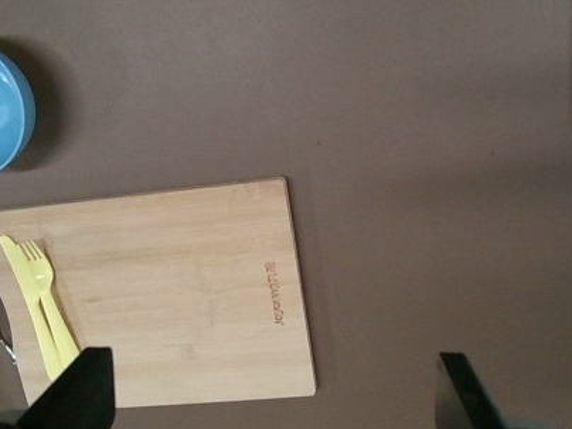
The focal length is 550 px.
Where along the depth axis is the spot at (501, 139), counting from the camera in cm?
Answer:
Around 51.0 cm.
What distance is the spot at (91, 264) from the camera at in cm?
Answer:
Around 58.7 cm.
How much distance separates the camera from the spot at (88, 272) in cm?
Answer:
Around 59.1 cm.
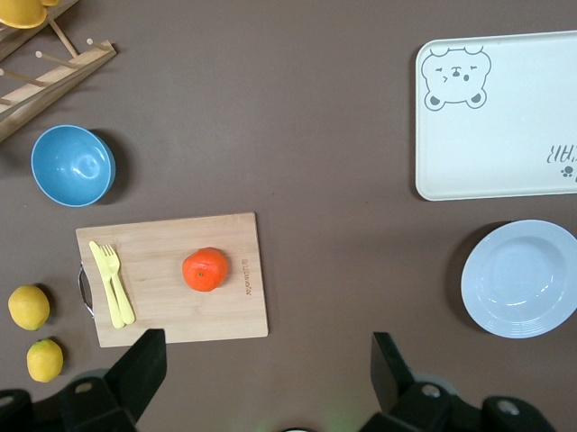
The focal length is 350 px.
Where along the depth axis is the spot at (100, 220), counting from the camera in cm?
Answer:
Around 64.3 cm.
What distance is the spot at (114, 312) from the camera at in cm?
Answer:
Around 65.4 cm.
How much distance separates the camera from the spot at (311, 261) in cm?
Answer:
Around 64.7 cm.
